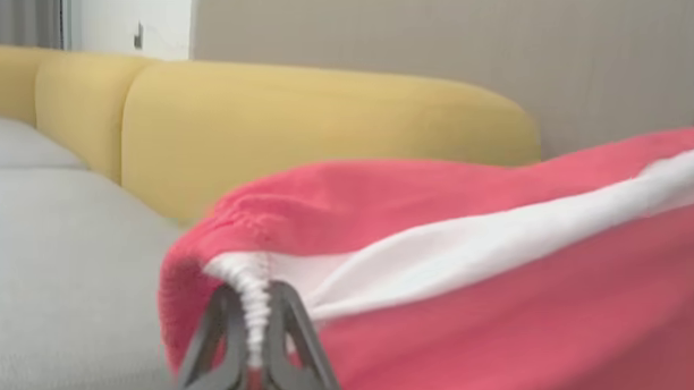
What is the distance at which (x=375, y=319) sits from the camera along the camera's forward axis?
11.8 centimetres

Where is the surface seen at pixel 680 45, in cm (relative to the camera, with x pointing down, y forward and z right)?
(-18.3, 77.7, 41.0)

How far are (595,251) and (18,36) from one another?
3.757m

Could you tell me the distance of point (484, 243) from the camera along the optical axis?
0.136 meters

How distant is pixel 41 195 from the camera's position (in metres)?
1.108

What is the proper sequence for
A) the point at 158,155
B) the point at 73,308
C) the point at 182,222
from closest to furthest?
the point at 73,308 < the point at 182,222 < the point at 158,155

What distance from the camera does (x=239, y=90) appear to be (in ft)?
3.520

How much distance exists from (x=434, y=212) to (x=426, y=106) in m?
0.636

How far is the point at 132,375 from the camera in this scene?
57.6cm

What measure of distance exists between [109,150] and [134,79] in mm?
234

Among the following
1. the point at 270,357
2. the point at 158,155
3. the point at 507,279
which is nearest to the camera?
the point at 270,357

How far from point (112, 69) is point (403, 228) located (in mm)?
1767

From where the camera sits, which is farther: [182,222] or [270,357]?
[182,222]

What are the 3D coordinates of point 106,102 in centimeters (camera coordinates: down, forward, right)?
(-28.8, 163.2, -73.3)

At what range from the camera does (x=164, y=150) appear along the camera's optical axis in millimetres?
1301

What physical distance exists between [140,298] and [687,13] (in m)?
0.776

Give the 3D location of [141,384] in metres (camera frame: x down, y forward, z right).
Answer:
(0.212, 0.576, -0.228)

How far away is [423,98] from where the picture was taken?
2.537 feet

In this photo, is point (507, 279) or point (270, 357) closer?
point (270, 357)

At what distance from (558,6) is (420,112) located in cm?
31.0

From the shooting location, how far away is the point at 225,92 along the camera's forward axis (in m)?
1.107

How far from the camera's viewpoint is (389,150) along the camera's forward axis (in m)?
0.752
